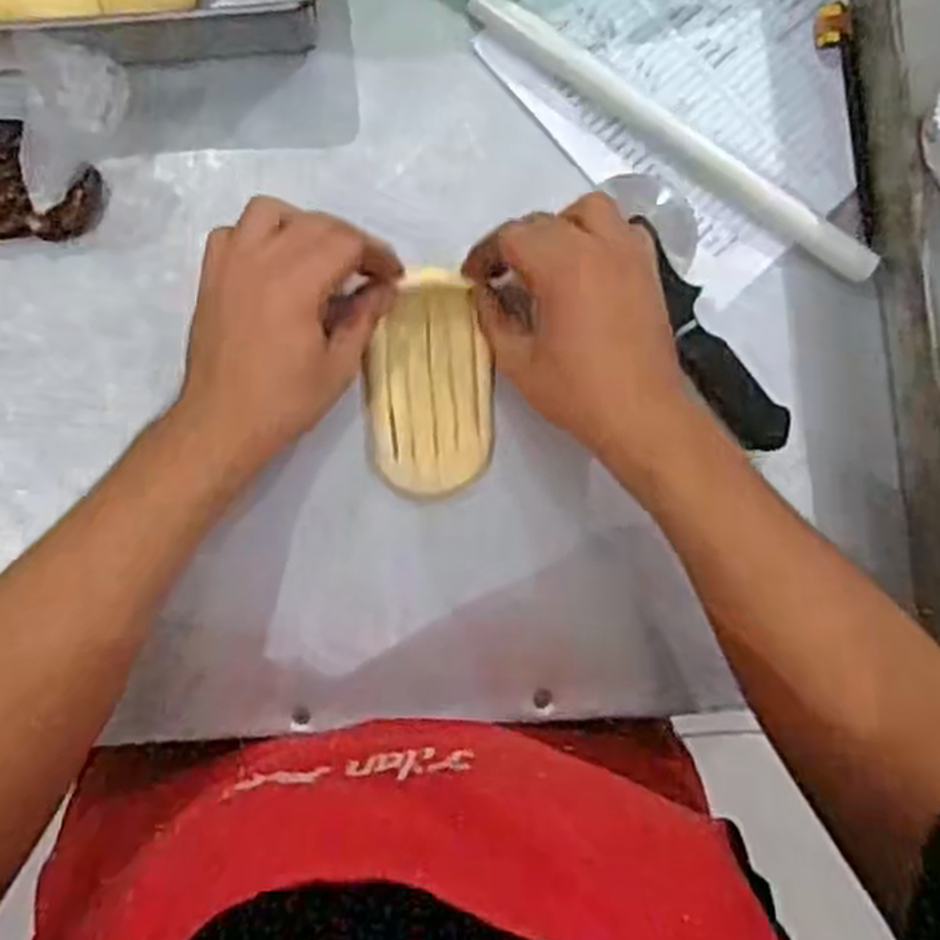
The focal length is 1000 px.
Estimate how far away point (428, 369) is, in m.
0.535
